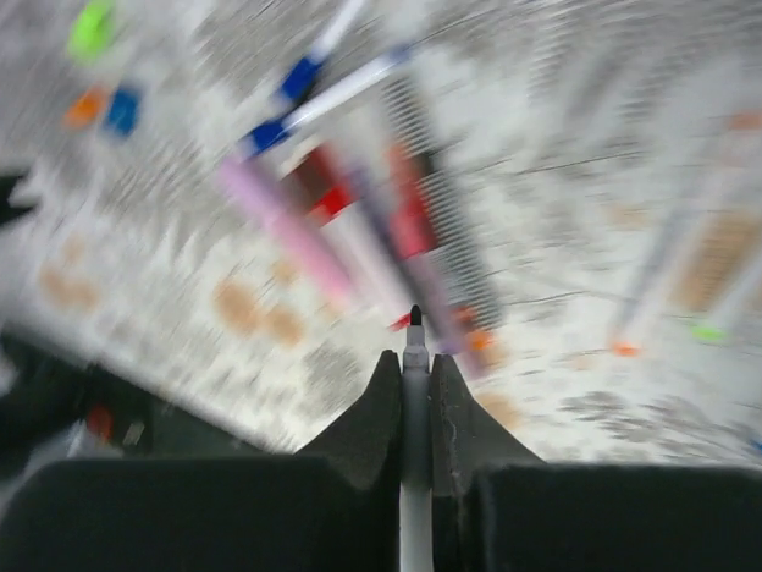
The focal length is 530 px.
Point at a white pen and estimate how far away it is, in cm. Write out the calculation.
Location: (740, 143)
Edges: (617, 353), (757, 110)
Span in the image = sqrt((757 - 617)^2 + (353 - 110)^2) = 280 px
Real span ≈ 11.6 cm
Depth = focal length * real span / span in the image = 530 * 11.6 / 280 = 22.0 cm
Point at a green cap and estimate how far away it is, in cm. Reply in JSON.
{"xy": [89, 33], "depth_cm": 31.0}
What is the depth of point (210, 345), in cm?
38.8
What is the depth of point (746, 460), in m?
0.247
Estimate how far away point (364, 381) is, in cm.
33.4
